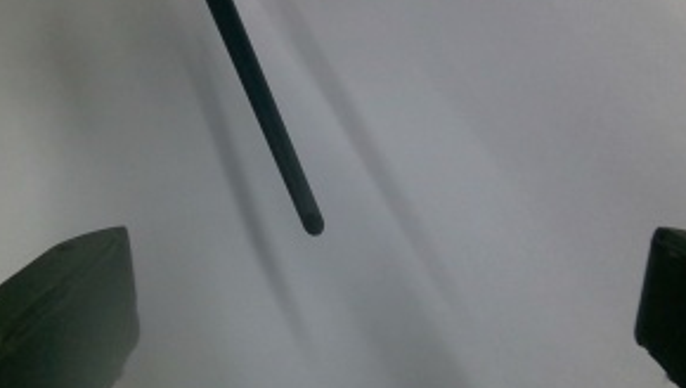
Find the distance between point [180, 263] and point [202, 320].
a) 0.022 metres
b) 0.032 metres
a
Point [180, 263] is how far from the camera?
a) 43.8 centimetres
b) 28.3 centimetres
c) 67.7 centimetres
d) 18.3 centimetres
d
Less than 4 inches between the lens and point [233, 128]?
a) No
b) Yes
a
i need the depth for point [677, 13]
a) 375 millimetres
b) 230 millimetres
b
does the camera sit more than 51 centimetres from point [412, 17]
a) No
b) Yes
a
